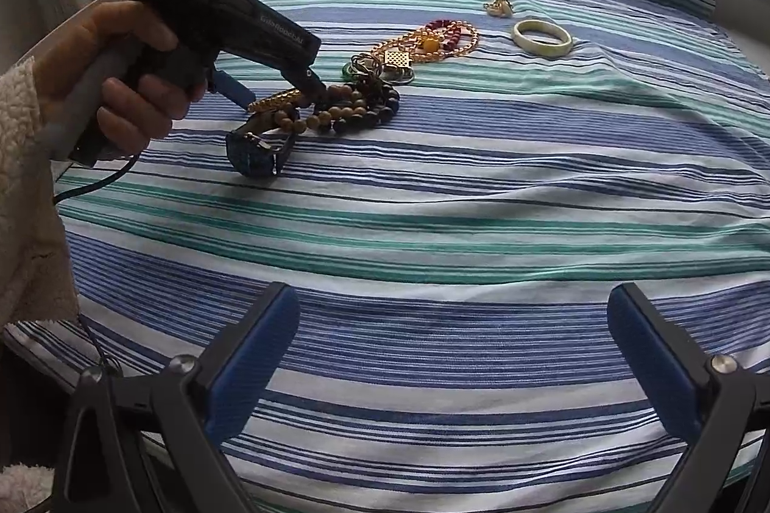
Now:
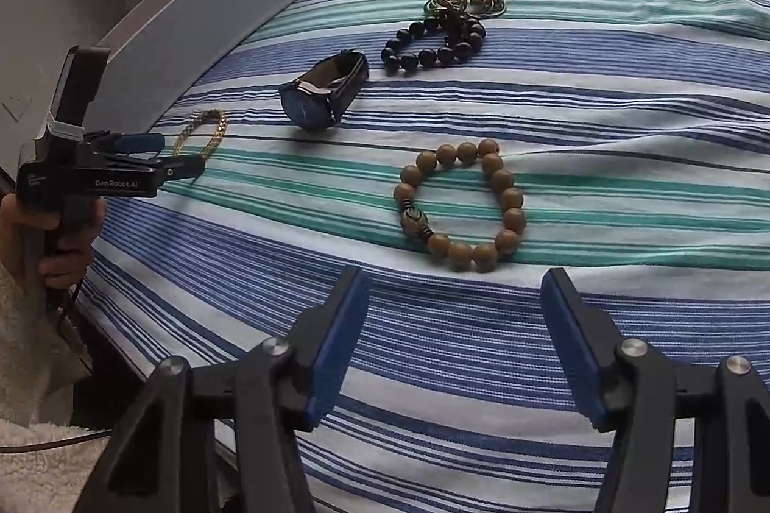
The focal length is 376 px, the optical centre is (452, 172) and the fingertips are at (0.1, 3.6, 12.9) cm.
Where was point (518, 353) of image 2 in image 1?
[449, 350]
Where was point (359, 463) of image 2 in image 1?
[337, 454]
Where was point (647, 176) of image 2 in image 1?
[531, 217]
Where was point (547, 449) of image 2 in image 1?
[486, 419]
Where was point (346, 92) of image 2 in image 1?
[287, 146]
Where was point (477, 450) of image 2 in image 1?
[432, 426]
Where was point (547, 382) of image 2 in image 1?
[477, 369]
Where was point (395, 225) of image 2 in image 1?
[334, 257]
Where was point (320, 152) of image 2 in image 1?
[262, 197]
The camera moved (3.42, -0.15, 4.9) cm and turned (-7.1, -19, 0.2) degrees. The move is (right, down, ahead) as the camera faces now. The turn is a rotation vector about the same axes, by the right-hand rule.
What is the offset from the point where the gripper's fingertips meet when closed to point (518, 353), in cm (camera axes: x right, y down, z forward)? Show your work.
Match in image 1: (449, 350)
Lens distortion: too large to triangulate
Depth: about 14.0 cm
Right of the camera: about 2.7 cm
Down from the camera: about 7.5 cm
From the fingertips = (right, down, depth) - fingertips = (2.7, 7.5, 14.0) - (0.1, 3.6, 12.9) = (2.6, 3.9, 1.1) cm
Would closing now pinch that exact spot? no
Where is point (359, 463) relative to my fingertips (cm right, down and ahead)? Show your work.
Match in image 1: (337, 454)
Lens distortion: too large to triangulate
Depth: about 12.1 cm
Right of the camera: about -4.0 cm
Down from the camera: about 12.4 cm
From the fingertips = (right, down, depth) - fingertips = (-4.0, 12.4, 12.1) - (0.1, 3.6, 12.9) = (-4.1, 8.8, -0.8) cm
Would closing now pinch that exact spot? no
